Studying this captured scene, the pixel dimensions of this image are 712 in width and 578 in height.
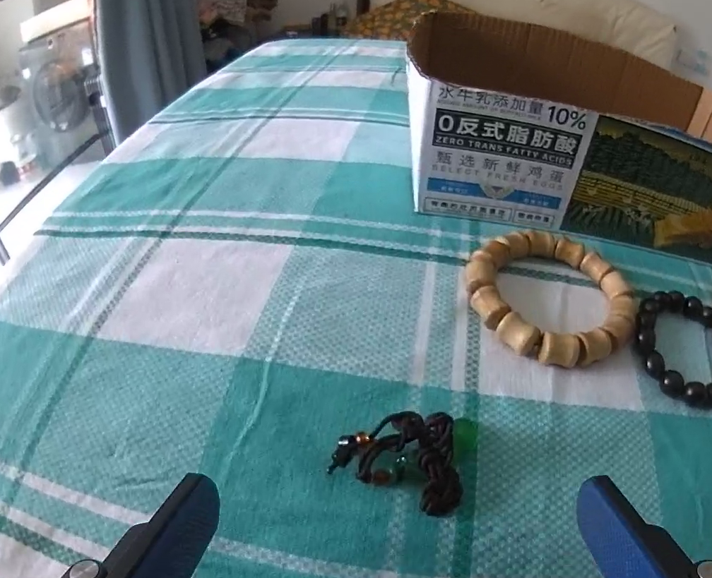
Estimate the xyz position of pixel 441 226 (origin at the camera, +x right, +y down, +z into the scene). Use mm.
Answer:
(46, -35, 235)

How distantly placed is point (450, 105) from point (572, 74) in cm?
22.9

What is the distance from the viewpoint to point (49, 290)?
0.664 feet

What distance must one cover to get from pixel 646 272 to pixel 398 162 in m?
0.175

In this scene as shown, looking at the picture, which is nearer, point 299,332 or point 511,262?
point 299,332

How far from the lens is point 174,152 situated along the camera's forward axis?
315mm

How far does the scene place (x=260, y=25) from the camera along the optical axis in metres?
2.044

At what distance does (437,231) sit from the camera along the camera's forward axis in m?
0.231

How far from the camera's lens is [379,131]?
33.0cm

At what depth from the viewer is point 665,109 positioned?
1.061 feet

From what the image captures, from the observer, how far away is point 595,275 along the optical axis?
200mm

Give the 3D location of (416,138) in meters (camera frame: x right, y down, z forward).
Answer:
(0.030, -0.081, 0.223)

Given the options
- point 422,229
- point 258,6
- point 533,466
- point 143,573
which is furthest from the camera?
point 258,6

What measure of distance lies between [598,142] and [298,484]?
210mm

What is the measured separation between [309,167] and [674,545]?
0.911ft

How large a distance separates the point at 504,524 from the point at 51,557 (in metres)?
0.159

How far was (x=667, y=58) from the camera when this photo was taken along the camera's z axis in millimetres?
1715

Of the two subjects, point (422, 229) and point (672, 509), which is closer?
point (672, 509)

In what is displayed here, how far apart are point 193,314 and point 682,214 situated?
0.898 ft

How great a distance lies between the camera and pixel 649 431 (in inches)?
5.48

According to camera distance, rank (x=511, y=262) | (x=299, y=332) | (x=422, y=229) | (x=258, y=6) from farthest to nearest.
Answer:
(x=258, y=6)
(x=422, y=229)
(x=511, y=262)
(x=299, y=332)

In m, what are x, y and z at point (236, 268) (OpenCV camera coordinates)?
(-0.058, -0.011, 0.209)

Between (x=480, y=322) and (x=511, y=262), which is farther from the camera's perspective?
(x=511, y=262)
